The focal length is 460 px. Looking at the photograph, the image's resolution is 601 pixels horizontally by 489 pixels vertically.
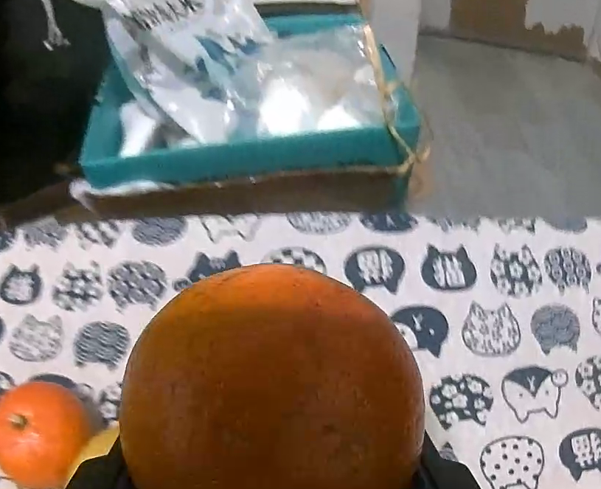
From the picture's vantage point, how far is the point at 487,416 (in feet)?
0.807

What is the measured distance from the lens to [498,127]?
3.588 ft

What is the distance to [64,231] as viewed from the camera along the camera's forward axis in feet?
1.032

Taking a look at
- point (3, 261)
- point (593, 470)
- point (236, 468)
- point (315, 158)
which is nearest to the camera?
point (236, 468)

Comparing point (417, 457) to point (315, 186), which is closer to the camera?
point (417, 457)

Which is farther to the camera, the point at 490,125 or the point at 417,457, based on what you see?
the point at 490,125

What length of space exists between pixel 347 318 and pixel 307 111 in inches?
16.28

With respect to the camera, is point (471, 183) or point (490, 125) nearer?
point (471, 183)

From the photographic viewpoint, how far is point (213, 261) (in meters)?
0.303

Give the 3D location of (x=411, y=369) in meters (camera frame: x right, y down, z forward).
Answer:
(0.022, 0.024, 0.087)

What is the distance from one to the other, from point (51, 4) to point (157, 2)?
118mm

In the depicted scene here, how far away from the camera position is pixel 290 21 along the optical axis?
59.0 cm

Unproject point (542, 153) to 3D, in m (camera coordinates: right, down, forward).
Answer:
(0.612, -0.246, 1.028)

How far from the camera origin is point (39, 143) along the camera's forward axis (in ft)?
2.252

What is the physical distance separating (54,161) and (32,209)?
12.0cm

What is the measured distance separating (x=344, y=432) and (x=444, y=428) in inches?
7.94

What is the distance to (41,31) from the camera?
1.571ft

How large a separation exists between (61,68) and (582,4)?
1.663 metres

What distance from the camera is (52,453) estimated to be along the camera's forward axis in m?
0.189

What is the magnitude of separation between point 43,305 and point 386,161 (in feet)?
1.145

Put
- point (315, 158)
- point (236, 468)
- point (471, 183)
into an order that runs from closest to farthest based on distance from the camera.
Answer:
point (236, 468)
point (315, 158)
point (471, 183)

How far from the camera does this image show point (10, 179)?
2.419 ft

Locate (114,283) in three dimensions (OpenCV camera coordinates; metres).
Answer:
(-0.128, 0.025, 0.296)
